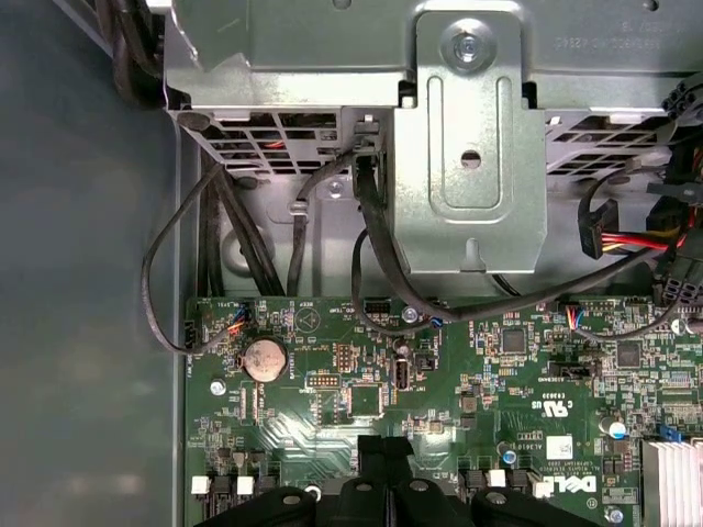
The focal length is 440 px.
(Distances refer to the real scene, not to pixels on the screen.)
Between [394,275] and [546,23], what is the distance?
9.5 centimetres

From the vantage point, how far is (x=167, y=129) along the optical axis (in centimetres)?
19.8

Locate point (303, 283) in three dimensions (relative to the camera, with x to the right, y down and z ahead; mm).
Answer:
(-25, 8, 231)

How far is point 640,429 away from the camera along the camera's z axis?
214mm

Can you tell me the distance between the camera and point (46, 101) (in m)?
0.116

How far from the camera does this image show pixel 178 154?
208mm

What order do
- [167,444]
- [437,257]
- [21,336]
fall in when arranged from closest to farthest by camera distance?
1. [21,336]
2. [437,257]
3. [167,444]

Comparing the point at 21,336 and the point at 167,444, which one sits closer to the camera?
the point at 21,336

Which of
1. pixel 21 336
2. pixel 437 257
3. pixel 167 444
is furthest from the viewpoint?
pixel 167 444

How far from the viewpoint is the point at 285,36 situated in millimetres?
136

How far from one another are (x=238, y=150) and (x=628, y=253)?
18.3 centimetres

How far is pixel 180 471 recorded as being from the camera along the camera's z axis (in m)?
0.208

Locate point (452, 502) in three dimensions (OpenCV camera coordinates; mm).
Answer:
(23, 54, 101)

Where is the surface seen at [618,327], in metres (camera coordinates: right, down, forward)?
(0.135, 0.029, 0.217)

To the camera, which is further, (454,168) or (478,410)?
(478,410)

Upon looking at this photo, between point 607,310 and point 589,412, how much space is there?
5.2cm

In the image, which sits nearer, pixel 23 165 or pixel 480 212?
pixel 23 165

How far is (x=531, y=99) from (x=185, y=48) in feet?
0.370

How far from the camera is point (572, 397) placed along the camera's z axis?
8.45 inches

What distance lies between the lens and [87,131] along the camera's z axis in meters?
0.136

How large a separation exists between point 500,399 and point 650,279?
4.13 inches

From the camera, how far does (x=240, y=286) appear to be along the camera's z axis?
232 mm

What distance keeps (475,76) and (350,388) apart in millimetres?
148
